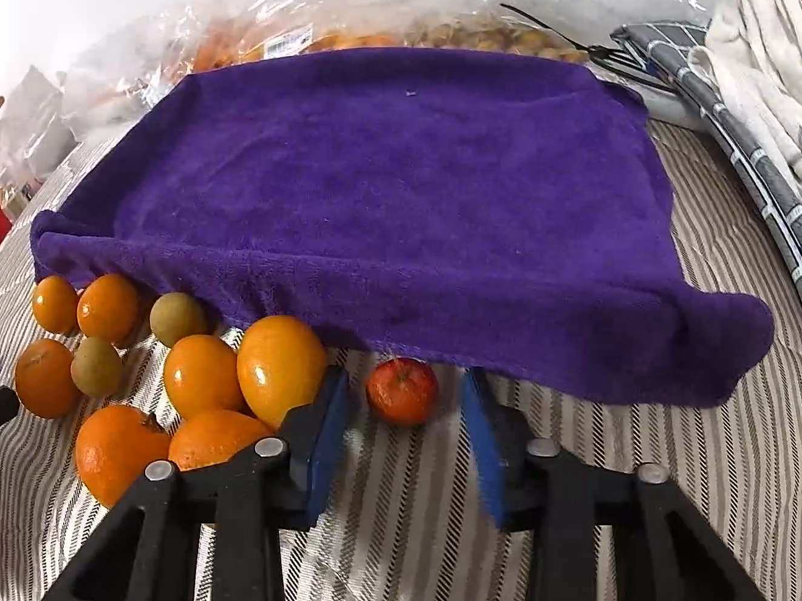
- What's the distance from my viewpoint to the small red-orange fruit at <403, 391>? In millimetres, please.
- roughly 111 millimetres
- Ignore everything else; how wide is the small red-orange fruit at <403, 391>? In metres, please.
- roughly 0.023 metres
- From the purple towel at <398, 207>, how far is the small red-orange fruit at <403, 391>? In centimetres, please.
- roughly 9.5 centimetres
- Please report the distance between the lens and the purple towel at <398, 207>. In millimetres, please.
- roughly 176 millimetres
